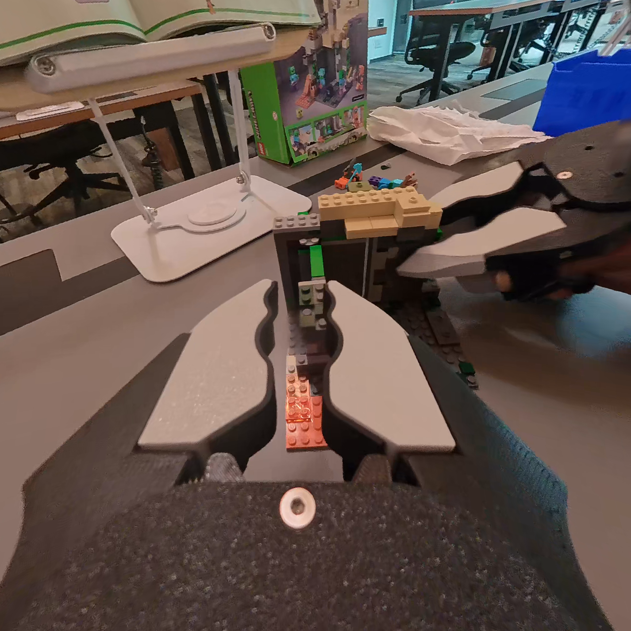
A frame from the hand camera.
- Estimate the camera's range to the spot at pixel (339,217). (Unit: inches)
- About 7.5 in.
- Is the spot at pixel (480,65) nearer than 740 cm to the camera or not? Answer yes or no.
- yes
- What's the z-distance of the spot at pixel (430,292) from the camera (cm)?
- About 24.8 cm.
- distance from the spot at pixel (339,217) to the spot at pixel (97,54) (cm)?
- Straight line: 22.0 cm.
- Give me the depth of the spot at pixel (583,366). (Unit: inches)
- Roughly 8.3 in.
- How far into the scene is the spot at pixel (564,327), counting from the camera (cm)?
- Maybe 23.5 cm.
